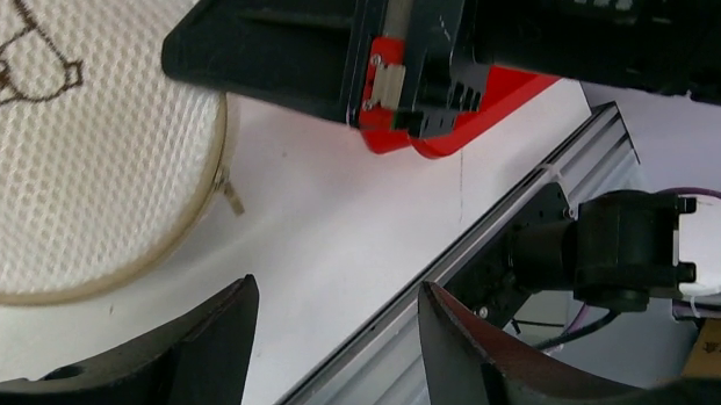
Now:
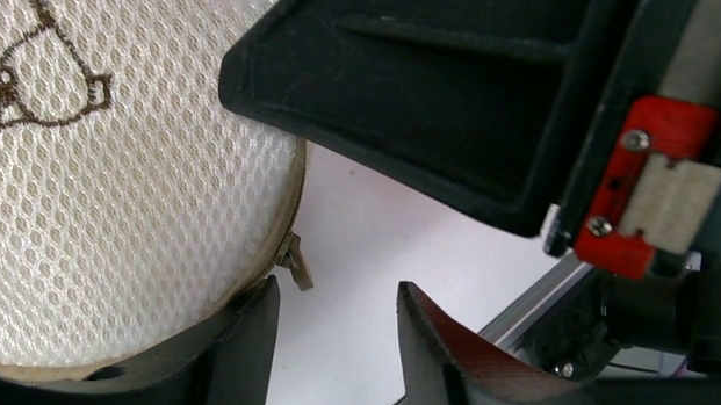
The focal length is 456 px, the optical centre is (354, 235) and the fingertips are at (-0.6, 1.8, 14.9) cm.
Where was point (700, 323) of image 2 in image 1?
[579, 260]
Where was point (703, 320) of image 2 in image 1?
[579, 257]
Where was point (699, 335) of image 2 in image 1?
[578, 268]
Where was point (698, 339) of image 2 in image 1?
[577, 271]
